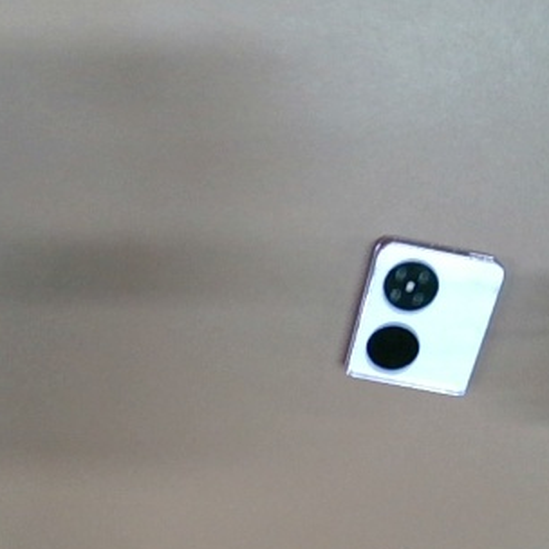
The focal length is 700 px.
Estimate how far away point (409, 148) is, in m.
0.391
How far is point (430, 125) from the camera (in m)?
0.385
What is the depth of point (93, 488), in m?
0.484
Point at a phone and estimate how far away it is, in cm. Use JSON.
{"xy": [428, 295], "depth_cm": 41.4}
